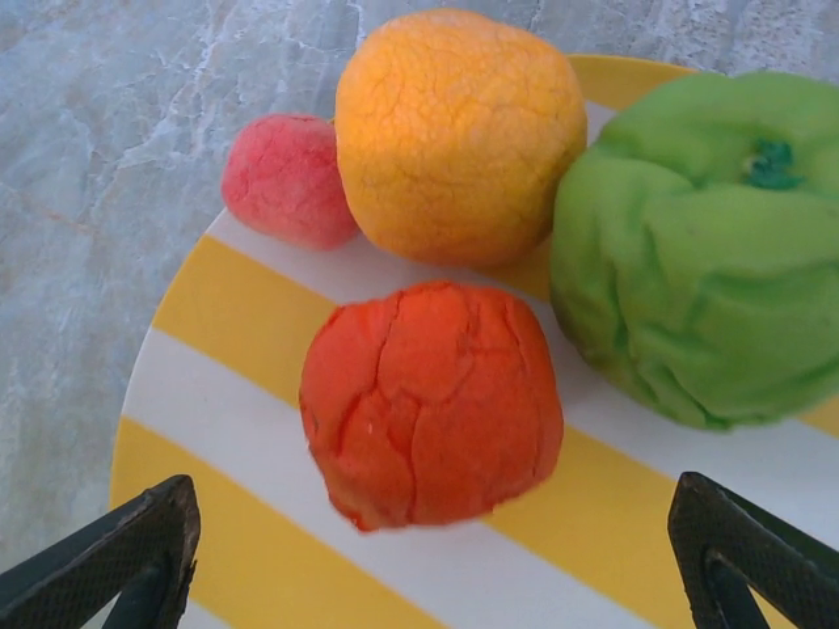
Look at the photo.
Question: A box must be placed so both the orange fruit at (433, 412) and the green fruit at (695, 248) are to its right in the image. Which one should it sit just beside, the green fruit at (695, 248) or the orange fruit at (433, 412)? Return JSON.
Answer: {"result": "the orange fruit"}

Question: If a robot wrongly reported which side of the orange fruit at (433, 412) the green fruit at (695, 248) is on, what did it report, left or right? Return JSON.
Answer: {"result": "left"}

